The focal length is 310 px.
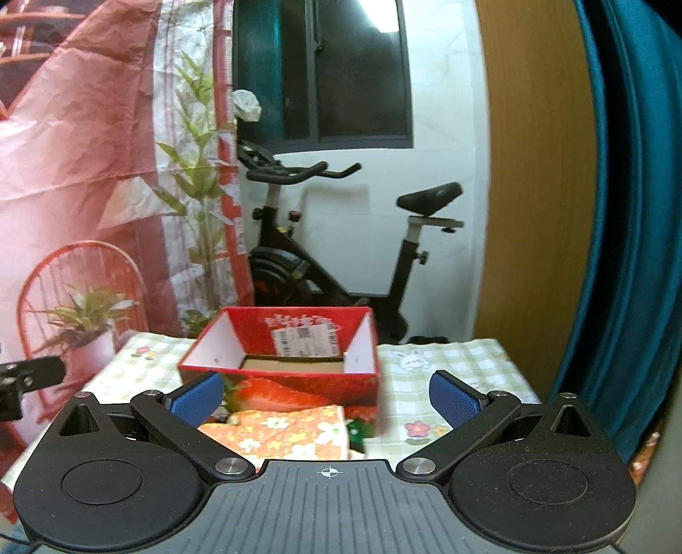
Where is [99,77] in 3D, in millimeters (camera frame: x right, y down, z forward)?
(-582, -565, 509)

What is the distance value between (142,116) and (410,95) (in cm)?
109.4

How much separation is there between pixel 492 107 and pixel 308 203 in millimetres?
1039

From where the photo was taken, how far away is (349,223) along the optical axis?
1.464 meters

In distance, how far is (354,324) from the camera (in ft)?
2.095

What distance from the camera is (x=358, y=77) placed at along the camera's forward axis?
131.4 centimetres

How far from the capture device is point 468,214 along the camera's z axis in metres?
1.256

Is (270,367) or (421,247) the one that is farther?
(421,247)

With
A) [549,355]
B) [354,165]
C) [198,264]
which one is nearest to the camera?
[549,355]

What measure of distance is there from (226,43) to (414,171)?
3.177ft

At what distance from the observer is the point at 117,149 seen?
2.103 feet

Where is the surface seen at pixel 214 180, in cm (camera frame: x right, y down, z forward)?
(-39.3, -41.0, 102.2)

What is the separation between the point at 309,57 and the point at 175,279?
1.336 meters

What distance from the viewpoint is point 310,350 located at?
0.663 m

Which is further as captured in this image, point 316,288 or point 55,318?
point 316,288

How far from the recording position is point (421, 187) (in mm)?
1292

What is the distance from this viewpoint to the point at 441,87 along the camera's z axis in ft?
3.551
